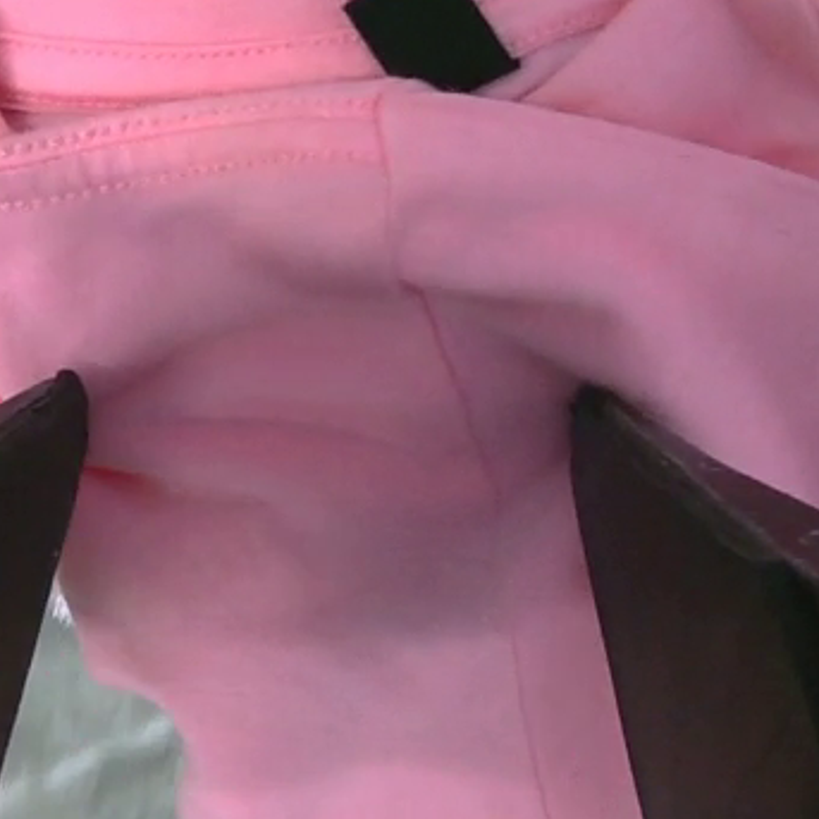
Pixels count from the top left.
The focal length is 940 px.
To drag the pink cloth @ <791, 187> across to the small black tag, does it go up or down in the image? up
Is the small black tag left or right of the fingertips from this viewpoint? right
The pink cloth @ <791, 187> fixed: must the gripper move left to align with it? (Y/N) N
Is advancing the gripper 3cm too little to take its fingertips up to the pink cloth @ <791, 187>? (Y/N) N
